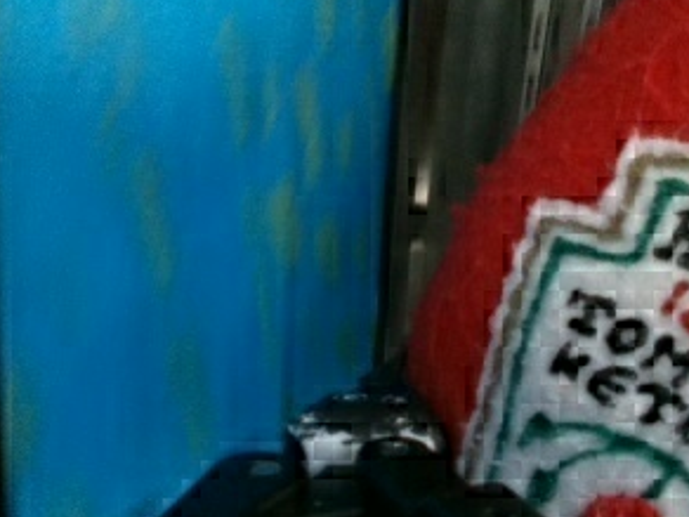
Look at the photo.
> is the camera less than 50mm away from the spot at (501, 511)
nope
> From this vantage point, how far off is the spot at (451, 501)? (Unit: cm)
around 8.6cm
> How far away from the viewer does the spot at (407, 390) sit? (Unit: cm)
around 13.9cm
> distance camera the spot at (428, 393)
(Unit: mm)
around 137mm
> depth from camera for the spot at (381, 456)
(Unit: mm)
around 108mm
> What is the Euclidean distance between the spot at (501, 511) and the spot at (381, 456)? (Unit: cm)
around 2.7cm
